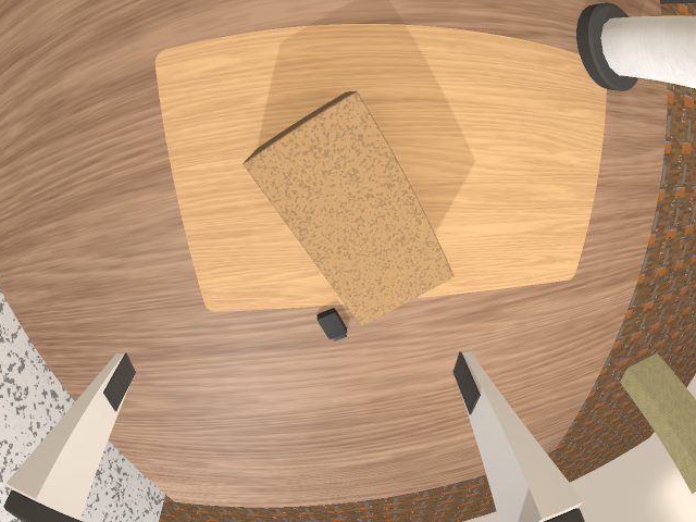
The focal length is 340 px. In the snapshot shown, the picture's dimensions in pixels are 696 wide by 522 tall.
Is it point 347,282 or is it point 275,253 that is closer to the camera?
point 347,282

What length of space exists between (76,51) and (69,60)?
1.1 cm

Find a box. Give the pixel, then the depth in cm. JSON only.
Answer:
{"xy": [351, 208], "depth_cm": 21.5}

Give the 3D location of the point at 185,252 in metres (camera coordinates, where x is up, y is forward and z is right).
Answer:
(0.008, 0.284, -0.149)

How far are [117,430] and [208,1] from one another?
1.970ft

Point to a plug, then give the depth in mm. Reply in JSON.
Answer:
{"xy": [332, 324], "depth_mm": 326}

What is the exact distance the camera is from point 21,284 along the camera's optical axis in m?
0.28

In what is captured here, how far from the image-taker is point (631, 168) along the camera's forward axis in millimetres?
286

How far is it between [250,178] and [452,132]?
6.76 inches

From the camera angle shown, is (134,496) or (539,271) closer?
(539,271)

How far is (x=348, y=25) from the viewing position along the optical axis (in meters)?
0.21

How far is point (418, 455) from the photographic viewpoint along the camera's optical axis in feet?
1.62

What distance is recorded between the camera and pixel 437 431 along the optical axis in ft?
1.51

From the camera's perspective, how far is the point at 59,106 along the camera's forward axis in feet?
0.66

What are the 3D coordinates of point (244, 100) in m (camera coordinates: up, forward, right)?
(0.124, 0.229, -0.077)

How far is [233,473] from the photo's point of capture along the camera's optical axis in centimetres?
48.5

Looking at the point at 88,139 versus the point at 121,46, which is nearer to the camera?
the point at 121,46

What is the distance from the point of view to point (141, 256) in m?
0.28

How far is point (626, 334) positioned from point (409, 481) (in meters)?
2.24
